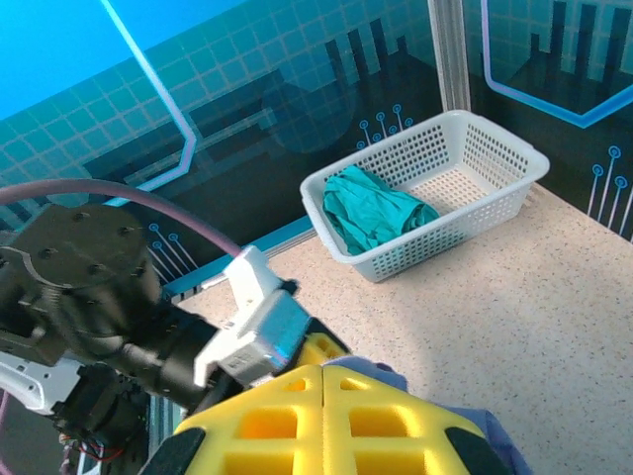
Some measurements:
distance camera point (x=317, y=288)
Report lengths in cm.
Approximately 67.5 cm
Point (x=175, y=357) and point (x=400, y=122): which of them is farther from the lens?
Point (x=400, y=122)
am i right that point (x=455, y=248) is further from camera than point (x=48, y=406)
Yep
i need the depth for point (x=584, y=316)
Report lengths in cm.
Approximately 48.9 cm
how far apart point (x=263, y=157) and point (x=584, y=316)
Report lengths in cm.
Approximately 57.4 cm
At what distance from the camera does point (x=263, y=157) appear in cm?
Approximately 74.6 cm
